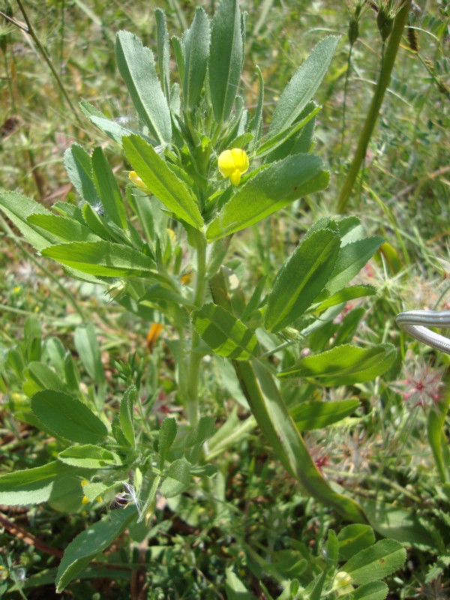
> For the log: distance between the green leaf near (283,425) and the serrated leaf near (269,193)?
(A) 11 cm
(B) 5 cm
A
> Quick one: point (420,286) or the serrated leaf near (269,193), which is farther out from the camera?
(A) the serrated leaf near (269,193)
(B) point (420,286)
B
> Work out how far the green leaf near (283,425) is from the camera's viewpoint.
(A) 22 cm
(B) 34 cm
B
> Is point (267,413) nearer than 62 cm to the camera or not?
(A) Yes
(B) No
A
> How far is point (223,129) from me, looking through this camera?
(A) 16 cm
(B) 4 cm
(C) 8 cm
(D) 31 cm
D
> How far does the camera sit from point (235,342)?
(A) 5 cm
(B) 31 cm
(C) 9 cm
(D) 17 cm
B
